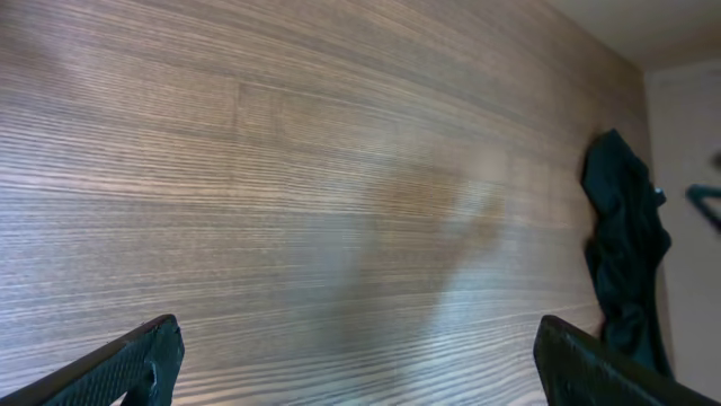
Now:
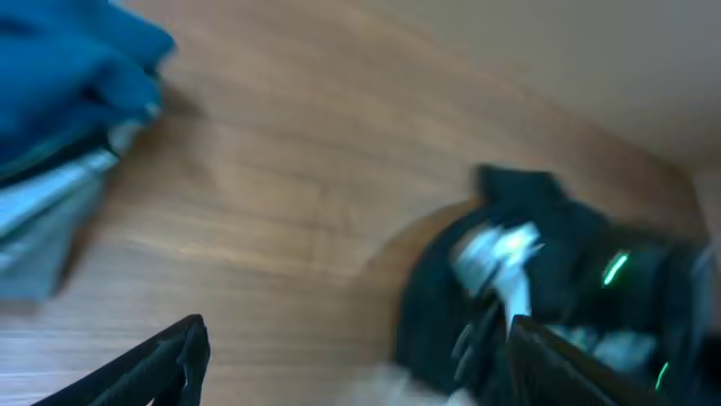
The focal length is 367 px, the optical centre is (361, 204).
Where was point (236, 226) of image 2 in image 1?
[109, 139]
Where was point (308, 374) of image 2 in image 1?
[236, 322]
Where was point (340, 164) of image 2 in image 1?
[261, 50]
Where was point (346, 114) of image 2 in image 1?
out of view
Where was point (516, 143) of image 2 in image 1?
[479, 32]
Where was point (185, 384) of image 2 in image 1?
on the gripper
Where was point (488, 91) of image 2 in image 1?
out of view
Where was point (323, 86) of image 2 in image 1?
out of view
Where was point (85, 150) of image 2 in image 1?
out of view
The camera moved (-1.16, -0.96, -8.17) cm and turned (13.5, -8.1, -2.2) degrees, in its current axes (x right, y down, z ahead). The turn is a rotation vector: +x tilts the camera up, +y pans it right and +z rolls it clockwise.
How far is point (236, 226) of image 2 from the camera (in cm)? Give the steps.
In image 1: (109, 139)
Lens distortion: small
Without the rotation = (109, 139) rotated by (-13.5, 8.1, 2.2) degrees = (183, 220)
Shift in x = 183 − 236 = -53 px
Pixels from centre = 183 − 361 = -178 px
Depth = (focal length × move right − pixels from centre × move ahead) / shift = (367 × (-1.16) − (-178) × (-8.17)) / (-53) = (-425.72 − 1454.26) / (-53) = -1879.98 / (-53) = 35.5 cm
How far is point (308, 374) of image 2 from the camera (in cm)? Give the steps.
In image 1: (236, 322)
Lens distortion: small
Without the rotation = (236, 322) rotated by (-13.5, 8.1, 2.2) degrees = (275, 416)
Shift in y = 416 − 374 = 42 px
Pixels from centre = 416 − 204 = 212 px
Depth = (focal length × move down − pixels from centre × move ahead) / shift = (367 × (-0.96) − 212 × (-8.17)) / 42 = (-352.32 − (-1732.04)) / 42 = 1379.72 / 42 = 32.9 cm
